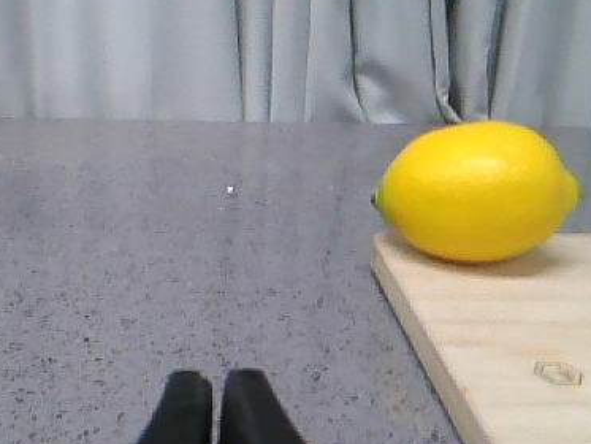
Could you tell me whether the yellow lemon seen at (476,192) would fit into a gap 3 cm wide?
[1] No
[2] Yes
1
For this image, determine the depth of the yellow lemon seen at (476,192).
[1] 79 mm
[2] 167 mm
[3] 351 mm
3
